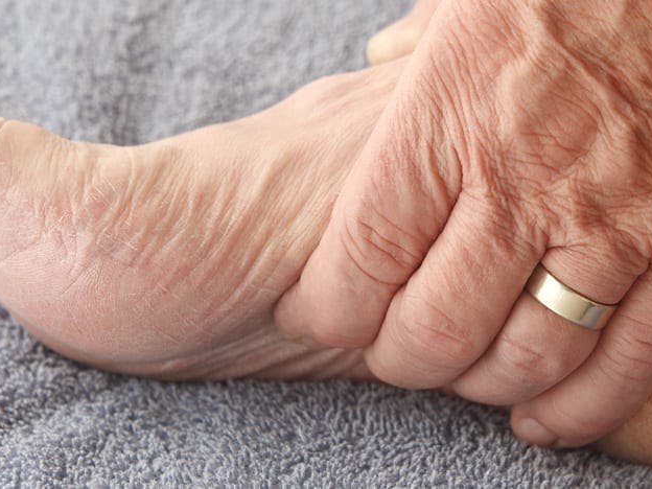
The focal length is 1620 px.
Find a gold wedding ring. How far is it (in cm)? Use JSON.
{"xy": [567, 301], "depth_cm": 39.4}
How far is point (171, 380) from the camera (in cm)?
44.5
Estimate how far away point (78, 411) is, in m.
0.43
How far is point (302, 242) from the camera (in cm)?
42.4
